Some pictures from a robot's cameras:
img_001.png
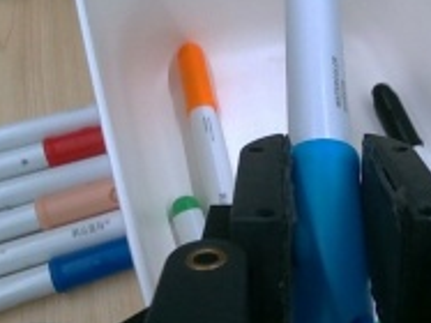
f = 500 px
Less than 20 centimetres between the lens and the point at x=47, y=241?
No.

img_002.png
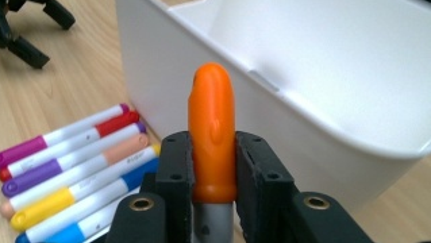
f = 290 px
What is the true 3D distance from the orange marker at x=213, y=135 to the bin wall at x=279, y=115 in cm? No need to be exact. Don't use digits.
Five centimetres.

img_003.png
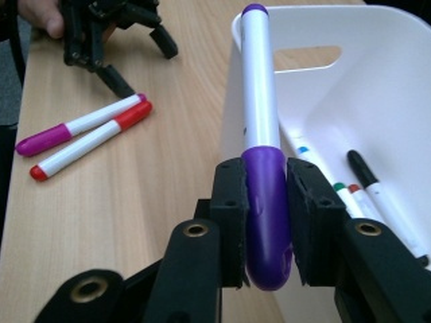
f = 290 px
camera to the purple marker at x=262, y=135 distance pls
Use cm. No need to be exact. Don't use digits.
Thirteen centimetres.

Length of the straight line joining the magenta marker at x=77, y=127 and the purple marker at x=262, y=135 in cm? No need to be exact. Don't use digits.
Twenty-four centimetres.

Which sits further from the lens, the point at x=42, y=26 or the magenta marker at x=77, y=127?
The point at x=42, y=26.

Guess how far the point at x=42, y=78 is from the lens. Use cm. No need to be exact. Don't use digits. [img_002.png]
Thirty-three centimetres.

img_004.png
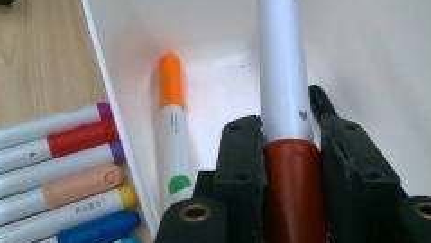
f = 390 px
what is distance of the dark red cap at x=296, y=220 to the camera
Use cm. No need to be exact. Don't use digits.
Nine centimetres.

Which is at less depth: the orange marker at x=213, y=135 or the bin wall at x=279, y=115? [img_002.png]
The orange marker.

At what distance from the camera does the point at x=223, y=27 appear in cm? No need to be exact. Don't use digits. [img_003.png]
Forty-seven centimetres.

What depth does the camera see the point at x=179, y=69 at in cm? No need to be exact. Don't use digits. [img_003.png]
Forty centimetres.

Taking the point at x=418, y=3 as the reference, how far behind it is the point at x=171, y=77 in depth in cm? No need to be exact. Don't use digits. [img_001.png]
Four centimetres.

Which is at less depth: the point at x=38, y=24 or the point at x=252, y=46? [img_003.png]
The point at x=252, y=46.

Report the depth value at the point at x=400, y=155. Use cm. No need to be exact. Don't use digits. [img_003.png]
Twenty-eight centimetres.

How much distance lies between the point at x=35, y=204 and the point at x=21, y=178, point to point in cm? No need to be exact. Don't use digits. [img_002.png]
Three centimetres.

